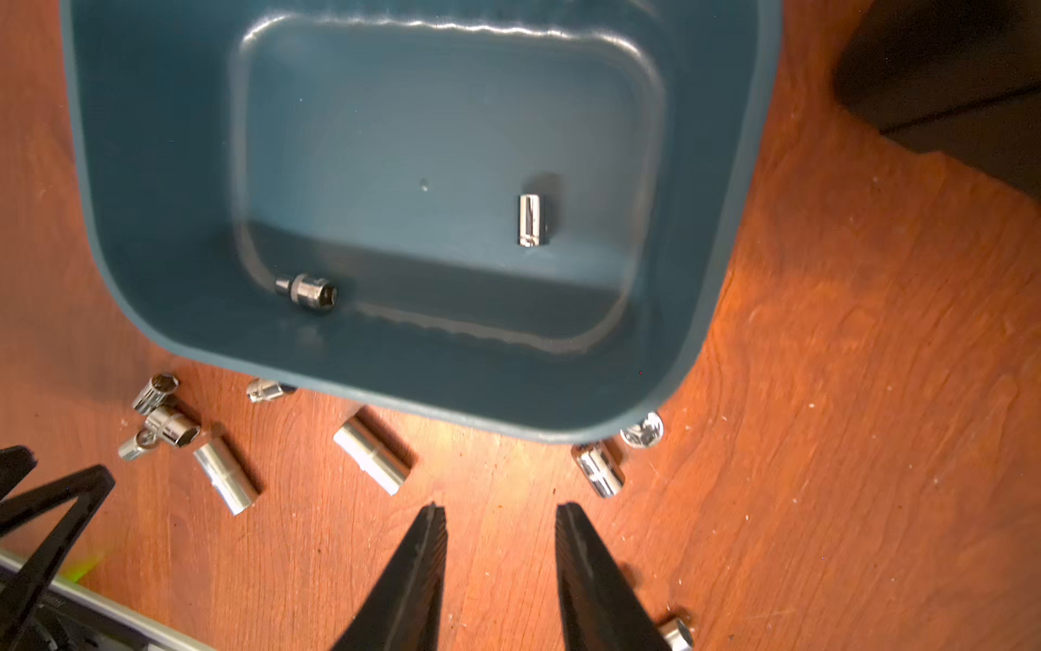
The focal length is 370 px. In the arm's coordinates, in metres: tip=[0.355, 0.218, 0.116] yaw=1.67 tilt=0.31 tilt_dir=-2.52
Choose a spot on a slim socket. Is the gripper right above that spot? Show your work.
Slim socket: at (352, 437)
Going straight down, the gripper lands at: (526, 450)
Gap right in the picture ≈ -0.106 m
Gap up in the picture ≈ -0.034 m (measured parallel to the ground, though from here the point appears above the landing spot)
Picture right, in the arm's axes = (cos(yaw), sin(yaw)) = (cos(1.67), sin(1.67)) = (-0.099, 0.995)
Picture up, in the arm's axes = (-sin(yaw), cos(yaw)) = (-0.995, -0.099)
Move = gap right × picture right + gap up × picture up = -0.106 × (-0.099, 0.995) + (-0.034) × (-0.995, -0.099) = (0.044, -0.102) m
New position = tip + move = (0.355, 0.218) + (0.044, -0.102) = (0.399, 0.116) m
Distance to move = √(0.044² + (-0.102)²) = 0.111 m
Lined up (within 0.02 m)? 0.111 ≥ 0.02, so no
